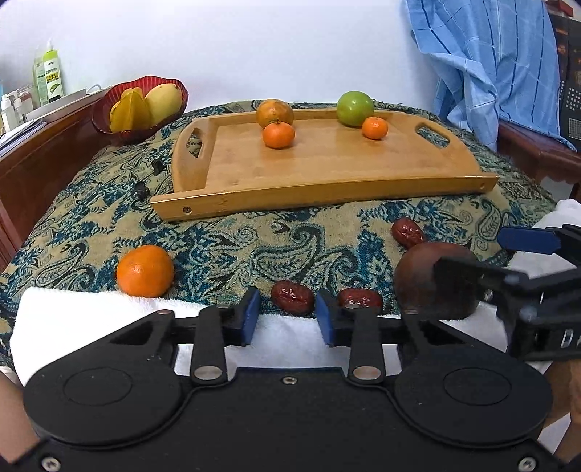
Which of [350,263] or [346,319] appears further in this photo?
[350,263]

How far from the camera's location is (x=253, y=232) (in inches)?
8.43

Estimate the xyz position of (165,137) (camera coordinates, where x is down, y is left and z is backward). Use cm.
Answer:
(-16.0, 21.7, -42.3)

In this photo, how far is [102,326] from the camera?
13.4cm

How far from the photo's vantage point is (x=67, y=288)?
17.3 centimetres

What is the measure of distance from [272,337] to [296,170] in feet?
0.626

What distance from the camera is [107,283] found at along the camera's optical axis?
18.1 centimetres

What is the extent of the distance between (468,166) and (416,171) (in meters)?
0.076

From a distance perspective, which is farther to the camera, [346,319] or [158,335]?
[346,319]

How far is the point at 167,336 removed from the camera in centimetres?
7.9

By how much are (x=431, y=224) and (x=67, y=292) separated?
0.315m

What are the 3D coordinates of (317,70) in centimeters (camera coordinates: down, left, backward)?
(-44.8, -8.0, -67.5)

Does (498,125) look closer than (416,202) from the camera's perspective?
No

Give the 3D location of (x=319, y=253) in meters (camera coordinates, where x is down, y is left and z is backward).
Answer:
(0.019, -0.024, -0.209)

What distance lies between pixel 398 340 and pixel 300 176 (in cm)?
20.8

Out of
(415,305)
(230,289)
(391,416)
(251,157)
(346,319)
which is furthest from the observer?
(251,157)

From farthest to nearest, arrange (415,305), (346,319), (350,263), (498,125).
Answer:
(498,125) → (350,263) → (415,305) → (346,319)

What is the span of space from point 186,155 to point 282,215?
0.124m

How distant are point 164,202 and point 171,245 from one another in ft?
0.122

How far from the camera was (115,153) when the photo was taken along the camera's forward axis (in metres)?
0.415

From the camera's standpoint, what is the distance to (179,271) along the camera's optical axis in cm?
19.1

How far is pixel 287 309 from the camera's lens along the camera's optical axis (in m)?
0.163

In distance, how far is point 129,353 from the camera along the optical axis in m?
0.061
